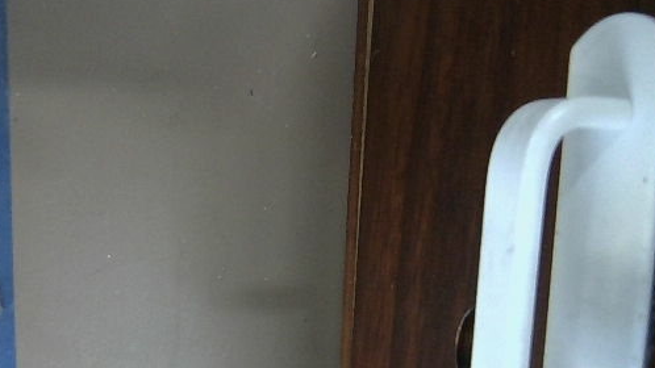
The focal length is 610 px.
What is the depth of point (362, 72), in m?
0.29
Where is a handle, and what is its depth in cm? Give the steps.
Location: (612, 118)
Endpoints: (480, 263), (650, 280)
Apparent span = sqrt((650 - 480)^2 + (280 - 263)^2) = 171 px
True span: about 3.9 cm
Distance = focal length * true span / apparent span = 610 * 3.9 / 171 = 13.9 cm
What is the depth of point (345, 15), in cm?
29.7
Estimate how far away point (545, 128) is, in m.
0.14
